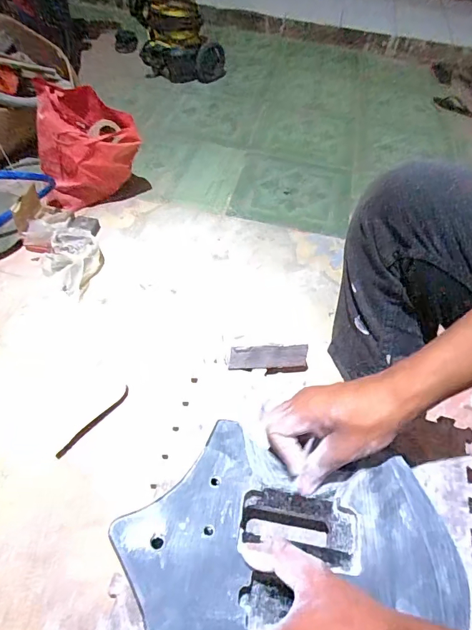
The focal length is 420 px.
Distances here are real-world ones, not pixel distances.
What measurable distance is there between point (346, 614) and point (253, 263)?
975 mm

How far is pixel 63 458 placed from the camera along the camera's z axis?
40.8 centimetres

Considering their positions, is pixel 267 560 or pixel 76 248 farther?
pixel 76 248

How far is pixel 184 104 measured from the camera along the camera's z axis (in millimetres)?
1729

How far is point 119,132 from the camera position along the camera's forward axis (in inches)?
44.48

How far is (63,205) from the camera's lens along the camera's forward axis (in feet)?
3.961

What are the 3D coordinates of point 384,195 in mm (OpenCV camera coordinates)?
(160, -129, 450)

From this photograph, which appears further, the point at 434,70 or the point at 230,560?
the point at 434,70

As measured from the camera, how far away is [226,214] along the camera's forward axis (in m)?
1.307

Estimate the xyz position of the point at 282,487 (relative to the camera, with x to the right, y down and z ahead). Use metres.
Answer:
(0.042, 0.156, 0.376)

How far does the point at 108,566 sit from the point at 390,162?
156.7 centimetres

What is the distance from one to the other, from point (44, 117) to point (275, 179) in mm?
728

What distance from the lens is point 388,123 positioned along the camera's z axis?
1718mm

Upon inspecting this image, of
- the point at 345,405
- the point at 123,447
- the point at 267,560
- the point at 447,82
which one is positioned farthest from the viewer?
the point at 447,82

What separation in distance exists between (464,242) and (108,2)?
7.604 feet

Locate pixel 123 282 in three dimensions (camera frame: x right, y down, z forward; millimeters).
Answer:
(-292, -83, 1078)

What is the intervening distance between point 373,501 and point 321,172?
4.370 feet

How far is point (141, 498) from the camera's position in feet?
1.282

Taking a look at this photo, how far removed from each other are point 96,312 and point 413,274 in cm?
78.7

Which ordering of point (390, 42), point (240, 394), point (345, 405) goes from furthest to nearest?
point (390, 42) > point (240, 394) > point (345, 405)

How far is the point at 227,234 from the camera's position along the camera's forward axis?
48.50 inches

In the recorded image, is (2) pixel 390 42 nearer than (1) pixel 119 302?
No

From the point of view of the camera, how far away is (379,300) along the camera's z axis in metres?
0.460
